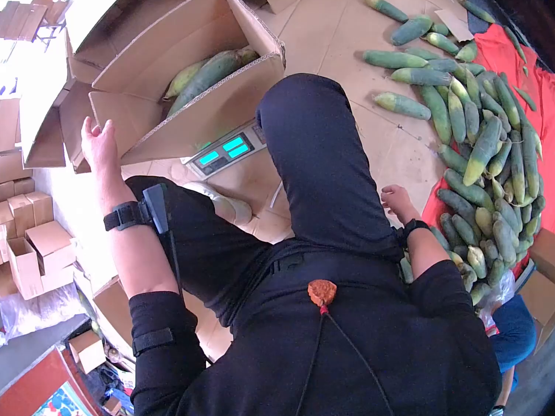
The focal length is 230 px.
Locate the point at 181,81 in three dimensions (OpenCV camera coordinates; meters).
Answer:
(-0.226, -0.308, 0.451)

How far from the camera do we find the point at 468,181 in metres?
0.526

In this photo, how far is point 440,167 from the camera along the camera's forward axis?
64.4cm

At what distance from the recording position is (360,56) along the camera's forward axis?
599 mm

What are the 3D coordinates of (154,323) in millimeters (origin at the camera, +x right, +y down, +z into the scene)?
(-144, 139, 218)

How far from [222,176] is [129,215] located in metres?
0.465

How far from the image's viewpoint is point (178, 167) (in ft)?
2.419

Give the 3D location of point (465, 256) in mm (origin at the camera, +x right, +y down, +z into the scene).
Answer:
(668, 165, 582)

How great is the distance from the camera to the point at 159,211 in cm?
29.0

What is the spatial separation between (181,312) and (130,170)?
0.645 meters

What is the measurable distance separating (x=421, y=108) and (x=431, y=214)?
35.7cm

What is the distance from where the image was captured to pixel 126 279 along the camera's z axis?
0.253 meters

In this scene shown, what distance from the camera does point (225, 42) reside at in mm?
457

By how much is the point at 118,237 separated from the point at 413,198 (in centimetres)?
79.5

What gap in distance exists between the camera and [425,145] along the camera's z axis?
63.3 cm

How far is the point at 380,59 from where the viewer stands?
544 millimetres
